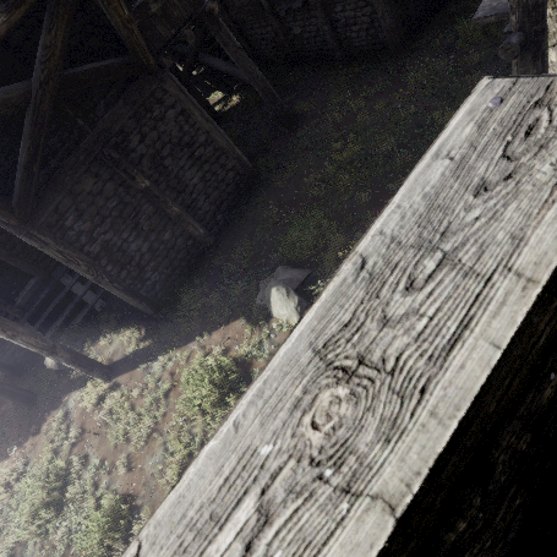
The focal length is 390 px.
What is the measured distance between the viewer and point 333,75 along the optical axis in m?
13.1

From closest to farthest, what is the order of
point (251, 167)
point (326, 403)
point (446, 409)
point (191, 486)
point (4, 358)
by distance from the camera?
point (446, 409)
point (326, 403)
point (191, 486)
point (251, 167)
point (4, 358)

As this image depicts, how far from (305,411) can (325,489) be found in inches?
5.4

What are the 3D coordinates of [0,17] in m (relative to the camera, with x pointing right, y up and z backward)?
(-4.22, 3.97, -5.67)

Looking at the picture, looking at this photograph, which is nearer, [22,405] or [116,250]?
[116,250]

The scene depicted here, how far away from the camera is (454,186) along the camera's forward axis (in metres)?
0.89

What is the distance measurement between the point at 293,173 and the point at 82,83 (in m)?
5.78

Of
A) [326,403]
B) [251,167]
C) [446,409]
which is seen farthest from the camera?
[251,167]

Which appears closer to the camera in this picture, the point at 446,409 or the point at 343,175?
the point at 446,409

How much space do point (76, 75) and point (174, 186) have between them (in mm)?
3590

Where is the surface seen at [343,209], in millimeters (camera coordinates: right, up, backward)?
(1579, 1697, -9479)

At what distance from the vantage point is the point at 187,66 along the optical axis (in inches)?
500

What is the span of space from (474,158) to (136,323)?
12441 millimetres

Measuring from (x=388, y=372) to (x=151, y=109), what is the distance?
34.4 feet

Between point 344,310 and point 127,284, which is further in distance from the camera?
point 127,284

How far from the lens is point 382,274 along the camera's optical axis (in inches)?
34.0

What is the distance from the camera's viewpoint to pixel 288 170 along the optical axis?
1158 cm

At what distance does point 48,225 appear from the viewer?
9082 millimetres

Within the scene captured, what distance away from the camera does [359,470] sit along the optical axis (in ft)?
2.23

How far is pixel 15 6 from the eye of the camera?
5728 mm

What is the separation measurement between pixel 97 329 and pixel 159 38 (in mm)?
9217

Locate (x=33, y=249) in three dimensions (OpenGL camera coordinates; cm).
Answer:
(-844, 105, -1339)

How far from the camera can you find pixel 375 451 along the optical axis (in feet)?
2.24
